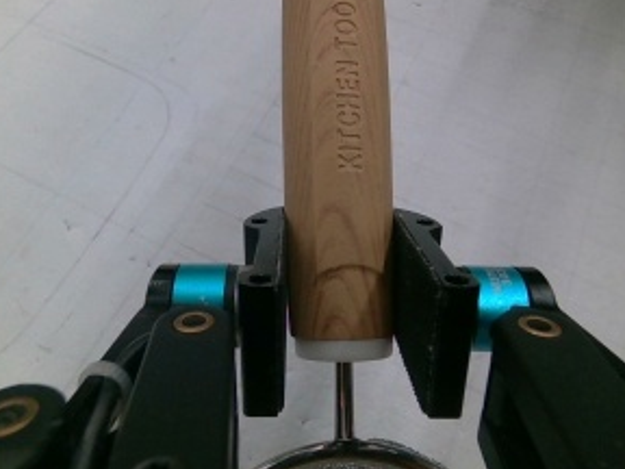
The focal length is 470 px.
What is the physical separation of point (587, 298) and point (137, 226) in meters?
0.179

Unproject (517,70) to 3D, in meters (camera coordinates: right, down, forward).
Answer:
(0.100, -0.080, 0.233)

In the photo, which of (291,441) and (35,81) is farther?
(35,81)

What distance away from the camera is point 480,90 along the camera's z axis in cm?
22.6

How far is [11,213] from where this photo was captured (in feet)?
0.606

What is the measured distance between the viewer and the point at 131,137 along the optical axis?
0.203m

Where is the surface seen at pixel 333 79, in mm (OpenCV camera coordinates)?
(4, -30, 92)

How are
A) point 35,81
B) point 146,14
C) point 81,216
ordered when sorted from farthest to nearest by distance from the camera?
point 146,14 > point 35,81 > point 81,216

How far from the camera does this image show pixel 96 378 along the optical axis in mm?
64

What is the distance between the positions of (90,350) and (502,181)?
17.9 cm

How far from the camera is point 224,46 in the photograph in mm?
227

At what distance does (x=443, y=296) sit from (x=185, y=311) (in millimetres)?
39

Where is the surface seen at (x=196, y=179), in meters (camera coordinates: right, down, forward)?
(-0.049, -0.023, 0.197)

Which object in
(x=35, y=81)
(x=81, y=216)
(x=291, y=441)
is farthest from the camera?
(x=35, y=81)

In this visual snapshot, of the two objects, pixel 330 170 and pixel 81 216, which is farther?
pixel 81 216

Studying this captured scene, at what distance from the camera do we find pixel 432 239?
0.086 metres

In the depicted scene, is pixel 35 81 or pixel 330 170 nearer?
pixel 330 170

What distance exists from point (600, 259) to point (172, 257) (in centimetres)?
17.1

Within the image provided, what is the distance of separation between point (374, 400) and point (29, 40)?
8.98 inches

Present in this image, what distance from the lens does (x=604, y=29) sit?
0.249m

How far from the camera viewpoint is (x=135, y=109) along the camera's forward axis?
209 mm

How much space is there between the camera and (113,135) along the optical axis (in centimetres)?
20.3
